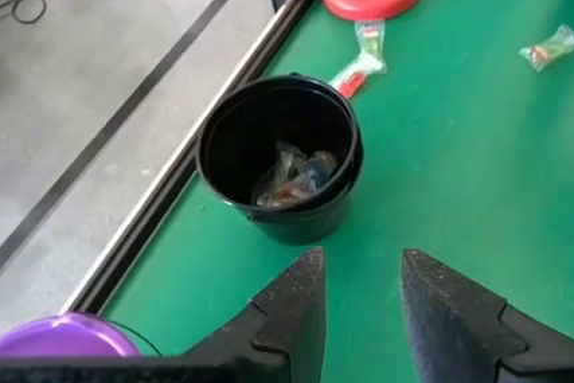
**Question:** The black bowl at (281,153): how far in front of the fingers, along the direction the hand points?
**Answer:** 371 millimetres

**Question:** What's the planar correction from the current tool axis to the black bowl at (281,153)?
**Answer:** left: 60 millimetres, then down: 70 millimetres

